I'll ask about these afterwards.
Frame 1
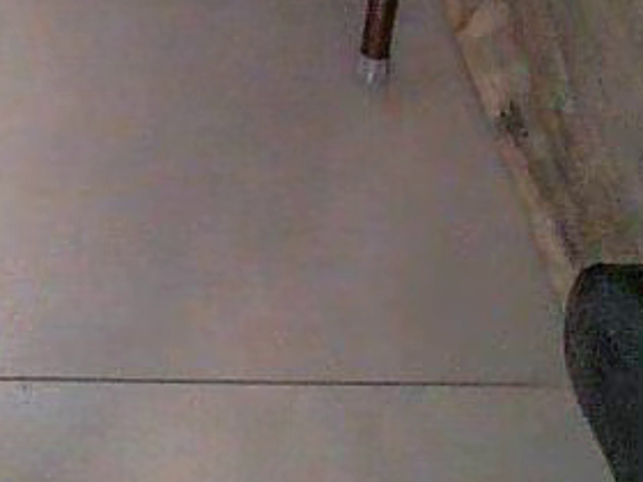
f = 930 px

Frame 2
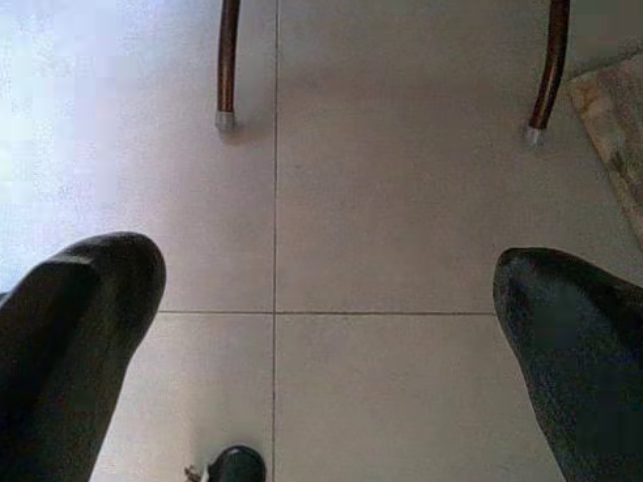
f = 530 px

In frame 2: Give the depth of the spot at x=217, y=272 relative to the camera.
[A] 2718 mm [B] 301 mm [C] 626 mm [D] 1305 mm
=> C
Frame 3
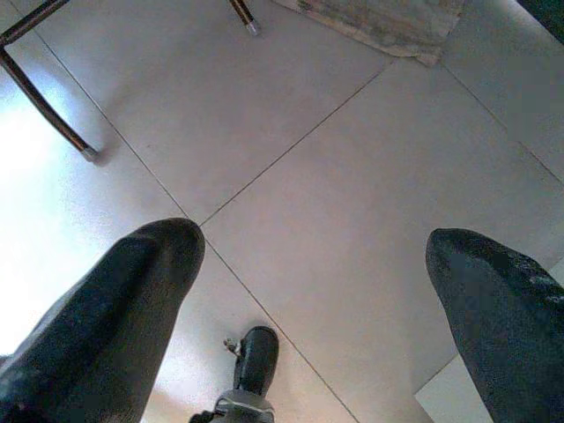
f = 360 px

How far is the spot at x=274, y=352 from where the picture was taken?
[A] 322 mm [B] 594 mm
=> B
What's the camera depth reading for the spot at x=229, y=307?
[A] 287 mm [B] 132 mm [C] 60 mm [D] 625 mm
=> D
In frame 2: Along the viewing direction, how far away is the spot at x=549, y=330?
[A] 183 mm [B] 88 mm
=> B
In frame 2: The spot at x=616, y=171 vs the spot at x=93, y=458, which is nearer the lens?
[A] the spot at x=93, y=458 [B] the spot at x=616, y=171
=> A
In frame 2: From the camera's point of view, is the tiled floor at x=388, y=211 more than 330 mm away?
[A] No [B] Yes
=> B
